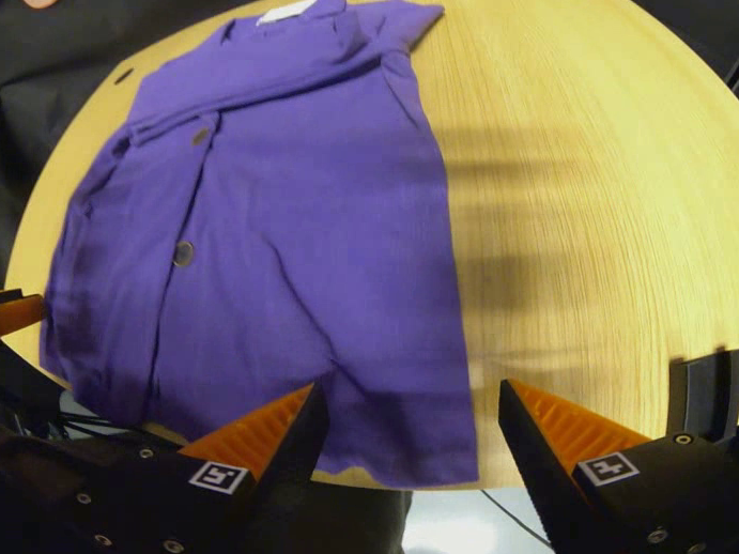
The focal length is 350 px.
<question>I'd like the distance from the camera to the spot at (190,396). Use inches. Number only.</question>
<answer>7.6</answer>
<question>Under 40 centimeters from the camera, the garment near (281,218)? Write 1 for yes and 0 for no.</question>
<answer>1</answer>
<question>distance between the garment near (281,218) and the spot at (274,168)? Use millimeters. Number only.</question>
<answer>48</answer>
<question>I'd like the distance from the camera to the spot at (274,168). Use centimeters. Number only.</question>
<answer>23.0</answer>
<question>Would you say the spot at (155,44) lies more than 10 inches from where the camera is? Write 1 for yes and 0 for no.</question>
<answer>1</answer>
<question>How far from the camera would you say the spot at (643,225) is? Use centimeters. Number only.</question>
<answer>16.6</answer>
